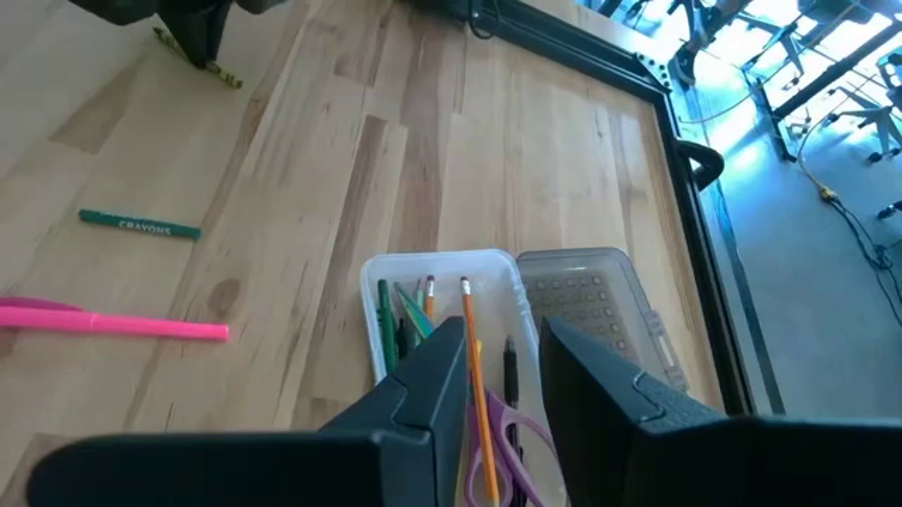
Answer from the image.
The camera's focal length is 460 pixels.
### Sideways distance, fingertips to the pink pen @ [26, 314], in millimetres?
left 264 mm

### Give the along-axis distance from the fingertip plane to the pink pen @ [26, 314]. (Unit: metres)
0.139 m

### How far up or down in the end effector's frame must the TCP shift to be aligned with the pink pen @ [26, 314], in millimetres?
down 71 mm

